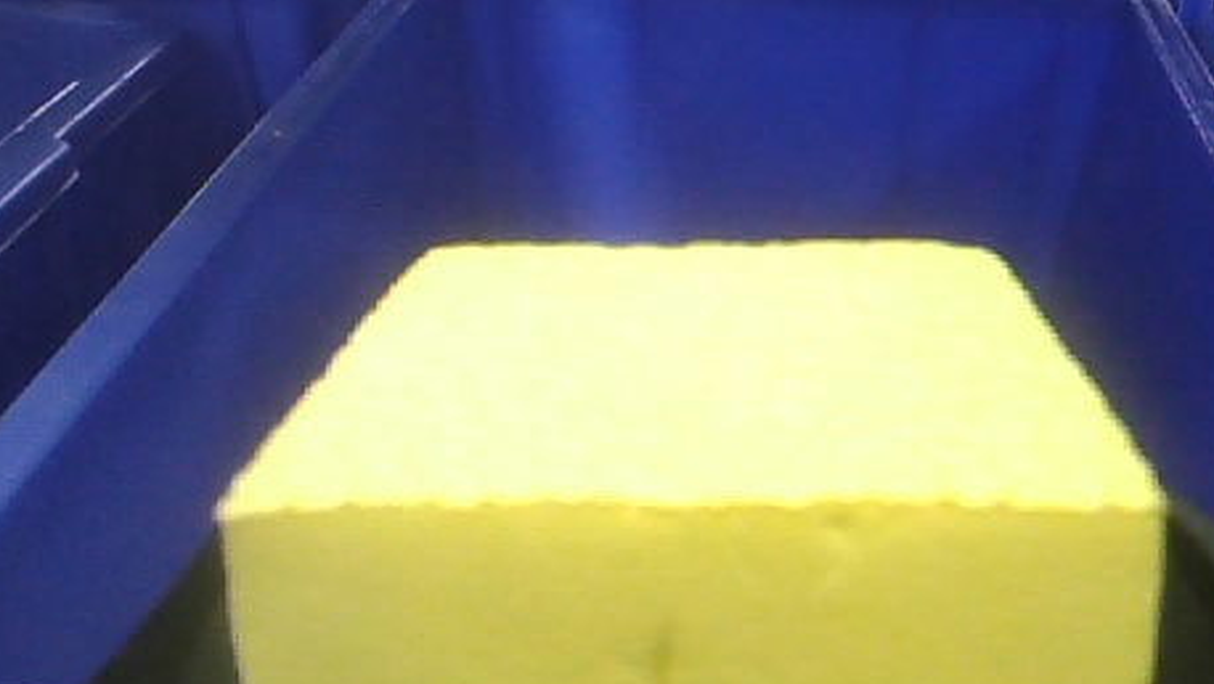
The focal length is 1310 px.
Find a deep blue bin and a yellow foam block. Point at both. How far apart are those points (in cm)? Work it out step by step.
Deep blue bin: pixel (30, 141), depth ≈ 45.9 cm
Yellow foam block: pixel (674, 576), depth ≈ 7.5 cm
Difference across the image ≈ 23.6 cm
Depth difference = 45.9 − 7.5 = 38.4 cm
Distance = √(difference across the image² + depth difference²) = √(23.6² + 38.4²) = 45.1 cm
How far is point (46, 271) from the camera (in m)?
0.46
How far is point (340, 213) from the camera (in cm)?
50.5
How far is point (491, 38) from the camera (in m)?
0.67
